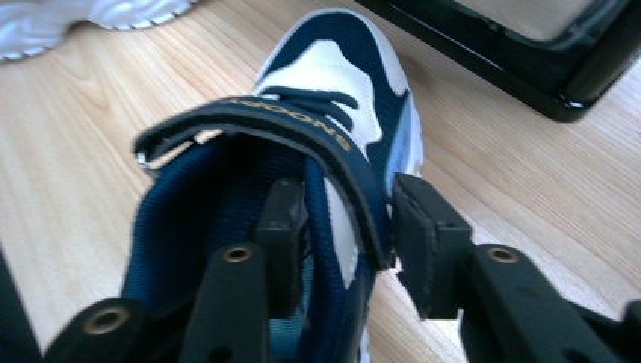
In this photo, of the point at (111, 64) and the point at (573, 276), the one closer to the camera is the point at (573, 276).
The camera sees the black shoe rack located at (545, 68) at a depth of 0.178 metres.
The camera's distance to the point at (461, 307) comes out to 0.073 metres.
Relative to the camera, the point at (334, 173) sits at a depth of 0.084 metres.
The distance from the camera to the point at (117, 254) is 0.188 metres.
